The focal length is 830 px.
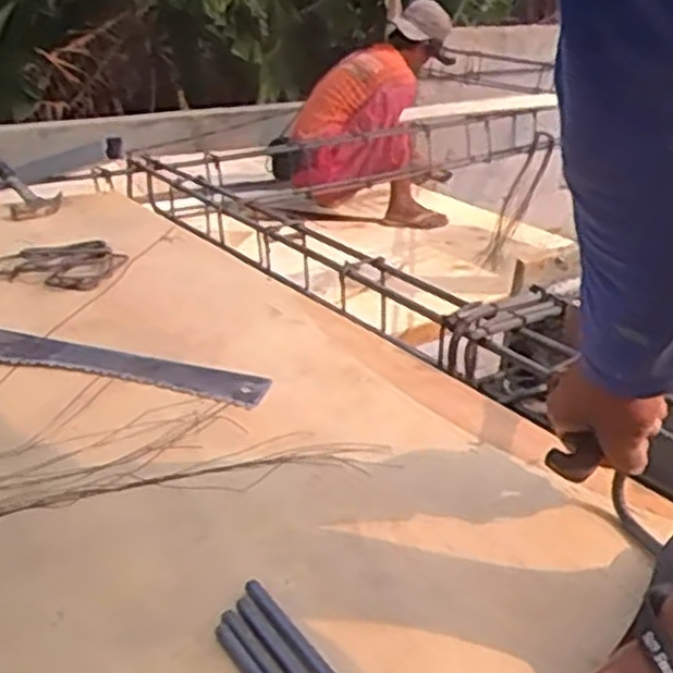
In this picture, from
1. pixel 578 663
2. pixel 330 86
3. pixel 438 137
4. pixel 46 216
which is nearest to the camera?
pixel 578 663

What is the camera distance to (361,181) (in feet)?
8.727

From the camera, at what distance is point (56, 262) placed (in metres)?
1.036

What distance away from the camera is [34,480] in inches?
22.85

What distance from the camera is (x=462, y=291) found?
8.016 feet

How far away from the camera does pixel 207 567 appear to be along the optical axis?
0.591m

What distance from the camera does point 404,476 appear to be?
69.8cm

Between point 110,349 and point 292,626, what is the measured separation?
434 mm

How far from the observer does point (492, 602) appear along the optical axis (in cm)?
57.7

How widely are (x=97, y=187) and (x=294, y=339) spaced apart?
0.663m

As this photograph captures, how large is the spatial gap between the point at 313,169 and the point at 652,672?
2214 millimetres

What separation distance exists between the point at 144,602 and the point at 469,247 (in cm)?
220.5

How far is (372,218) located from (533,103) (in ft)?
2.868

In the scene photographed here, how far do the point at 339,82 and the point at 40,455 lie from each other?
2.270 m

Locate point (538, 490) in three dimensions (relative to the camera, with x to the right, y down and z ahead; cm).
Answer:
(16.7, 12.8, 69.3)

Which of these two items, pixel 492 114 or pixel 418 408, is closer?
pixel 418 408

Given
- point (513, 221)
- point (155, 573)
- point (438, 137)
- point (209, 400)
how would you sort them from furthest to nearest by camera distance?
point (513, 221) → point (438, 137) → point (209, 400) → point (155, 573)

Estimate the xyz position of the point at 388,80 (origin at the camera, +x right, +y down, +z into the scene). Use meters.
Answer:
(0.167, -0.830, 2.714)

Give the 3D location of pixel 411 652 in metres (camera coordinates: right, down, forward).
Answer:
(0.048, 0.204, 0.535)

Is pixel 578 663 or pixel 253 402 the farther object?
pixel 253 402

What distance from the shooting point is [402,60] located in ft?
8.999

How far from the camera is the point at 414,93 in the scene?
279.4 centimetres

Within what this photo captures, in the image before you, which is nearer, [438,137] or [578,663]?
[578,663]
